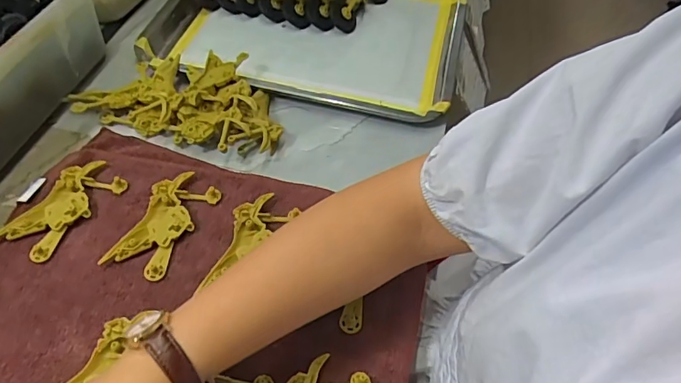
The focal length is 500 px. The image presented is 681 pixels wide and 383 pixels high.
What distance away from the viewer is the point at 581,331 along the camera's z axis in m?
0.221

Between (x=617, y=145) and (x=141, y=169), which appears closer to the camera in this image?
(x=617, y=145)

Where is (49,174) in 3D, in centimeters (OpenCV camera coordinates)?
(-25.9, -1.5, 42.7)

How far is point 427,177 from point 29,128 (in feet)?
1.249

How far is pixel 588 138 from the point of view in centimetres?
24.4

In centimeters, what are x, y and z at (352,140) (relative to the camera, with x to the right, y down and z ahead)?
(1.1, -5.1, 50.0)

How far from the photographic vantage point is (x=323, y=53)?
0.571 meters

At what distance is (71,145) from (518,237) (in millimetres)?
408

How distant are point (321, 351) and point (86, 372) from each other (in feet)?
0.525

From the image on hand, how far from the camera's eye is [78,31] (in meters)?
0.506

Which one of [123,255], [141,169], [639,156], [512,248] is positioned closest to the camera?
[639,156]

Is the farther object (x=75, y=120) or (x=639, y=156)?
(x=75, y=120)

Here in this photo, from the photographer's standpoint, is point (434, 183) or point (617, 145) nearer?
point (617, 145)

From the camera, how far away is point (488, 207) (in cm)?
28.4

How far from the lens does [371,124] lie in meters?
0.513

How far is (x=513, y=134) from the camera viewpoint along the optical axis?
0.276 m

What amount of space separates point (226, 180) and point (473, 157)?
24.0 centimetres

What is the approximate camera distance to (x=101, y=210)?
1.364 feet

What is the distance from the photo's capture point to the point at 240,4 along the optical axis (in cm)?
59.5

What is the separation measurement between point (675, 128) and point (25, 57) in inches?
18.87

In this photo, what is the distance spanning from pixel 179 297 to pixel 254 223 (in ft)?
0.277

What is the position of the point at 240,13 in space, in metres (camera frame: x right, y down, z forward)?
(-0.123, -0.216, 0.602)

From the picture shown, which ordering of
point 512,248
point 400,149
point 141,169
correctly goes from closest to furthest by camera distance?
point 512,248
point 141,169
point 400,149
